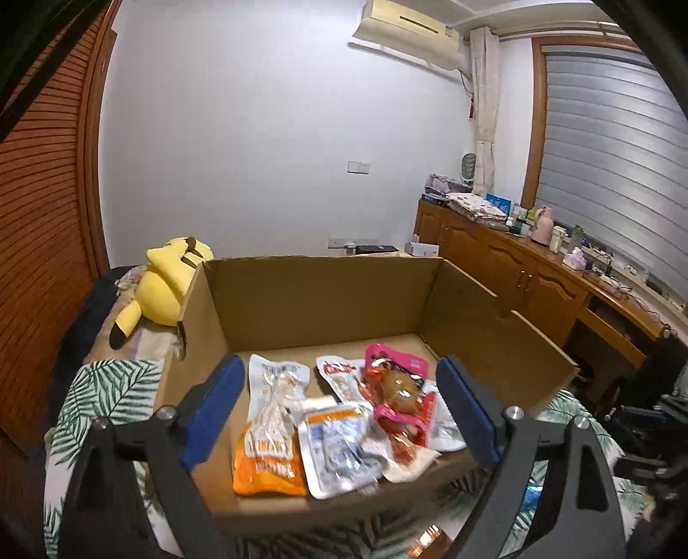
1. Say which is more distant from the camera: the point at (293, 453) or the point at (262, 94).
point at (262, 94)
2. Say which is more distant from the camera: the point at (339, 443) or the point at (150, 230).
point at (150, 230)
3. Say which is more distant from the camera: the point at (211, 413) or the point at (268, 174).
point at (268, 174)
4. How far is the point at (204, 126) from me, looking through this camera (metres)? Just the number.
1.35
